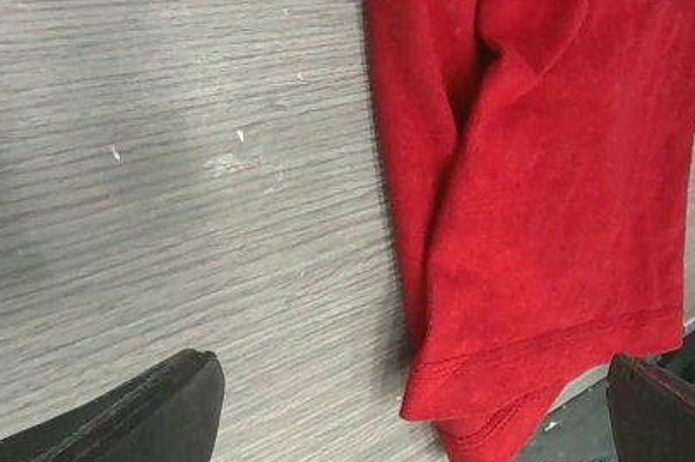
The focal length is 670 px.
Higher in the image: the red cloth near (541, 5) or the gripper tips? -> the red cloth near (541, 5)
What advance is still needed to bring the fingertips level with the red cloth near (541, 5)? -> 14.3 cm
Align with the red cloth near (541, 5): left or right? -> right
